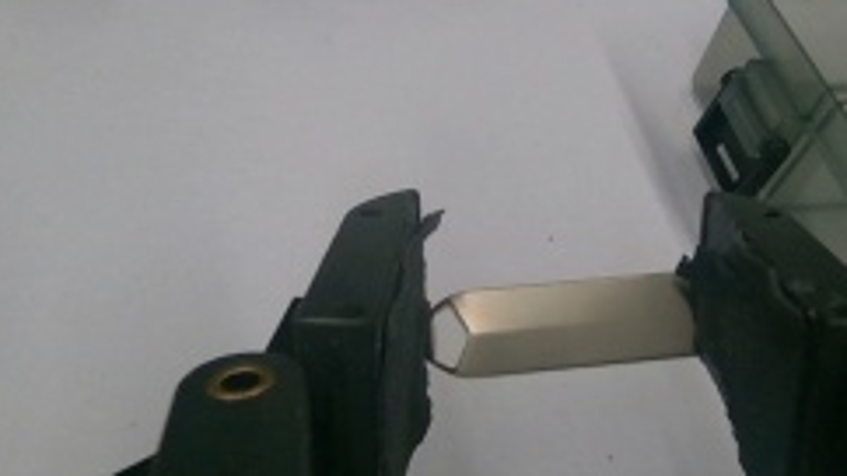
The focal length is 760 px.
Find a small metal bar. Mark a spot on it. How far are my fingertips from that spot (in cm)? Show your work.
Where the fingertips would meet: at (555, 247), depth ≈ 11.2 cm
Small metal bar: at (561, 320), depth ≈ 9.0 cm
Forward = object depth − fingertip depth = 9.0 − 11.2 = -2.2 cm
Right of the fingertips ≈ -0.1 cm
Down from the fingertips ≈ 0.7 cm
Straight-line distance = √(forward² + right² + down²) = √((-2.2)² + (-0.1)² + 0.7²) = 2.3 cm
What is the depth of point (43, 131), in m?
0.175
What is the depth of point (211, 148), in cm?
18.1
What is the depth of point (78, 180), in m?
0.168
